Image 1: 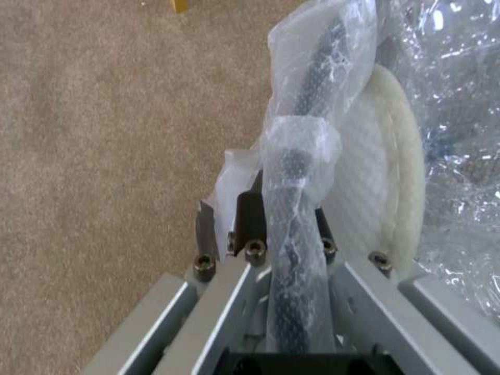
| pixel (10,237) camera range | 0.353 m. |
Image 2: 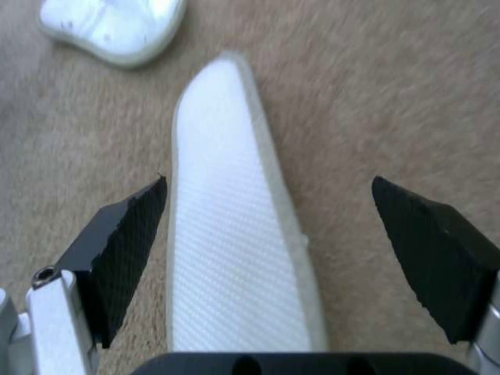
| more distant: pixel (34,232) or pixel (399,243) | Pixel (34,232). |
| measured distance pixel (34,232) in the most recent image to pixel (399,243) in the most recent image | 0.303 m. |
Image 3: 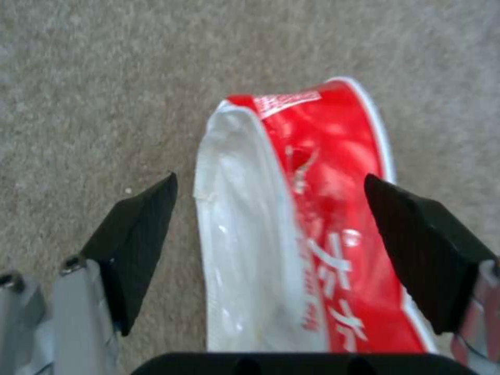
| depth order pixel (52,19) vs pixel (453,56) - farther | Pixel (453,56). |
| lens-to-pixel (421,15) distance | 0.200 m. |
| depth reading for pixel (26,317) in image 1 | 0.324 m. |
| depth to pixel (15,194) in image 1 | 0.371 m. |
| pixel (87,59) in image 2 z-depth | 0.306 m. |
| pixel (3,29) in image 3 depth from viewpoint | 0.153 m. |
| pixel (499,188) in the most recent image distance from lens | 0.172 m. |
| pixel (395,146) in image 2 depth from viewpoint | 0.164 m. |
